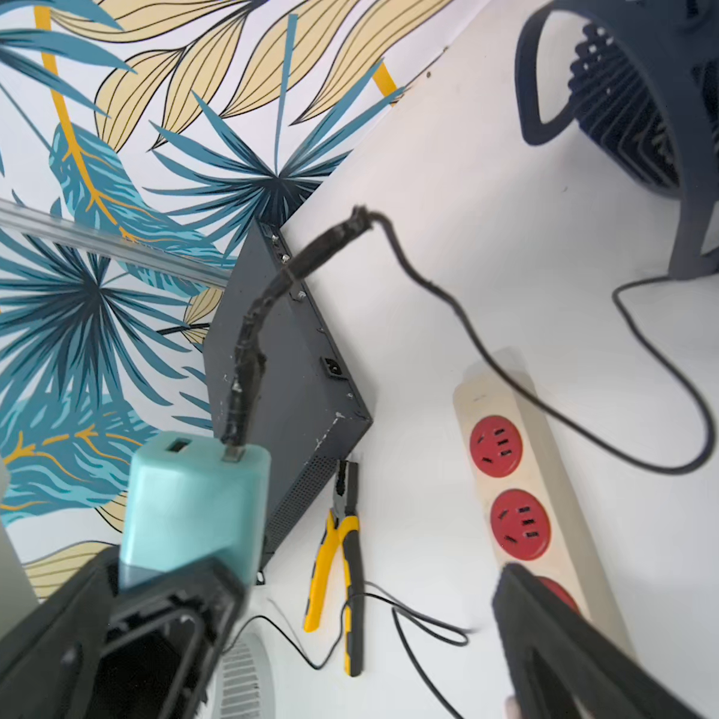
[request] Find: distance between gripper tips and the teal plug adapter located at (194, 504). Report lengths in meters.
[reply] 0.039 m from the fingertips.
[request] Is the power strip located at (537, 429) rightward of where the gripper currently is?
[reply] Yep.
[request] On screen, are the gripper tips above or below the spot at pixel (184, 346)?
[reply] In the image, the gripper tips are below the spot at pixel (184, 346).
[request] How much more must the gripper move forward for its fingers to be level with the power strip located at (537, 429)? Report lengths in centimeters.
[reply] Approximately 14.8 cm.
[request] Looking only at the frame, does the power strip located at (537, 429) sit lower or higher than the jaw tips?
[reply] The power strip located at (537, 429) is higher in the frame.
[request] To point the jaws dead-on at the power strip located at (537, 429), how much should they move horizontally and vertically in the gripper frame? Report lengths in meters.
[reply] Move the gripper 0.149 m to the right and 0.066 m down.
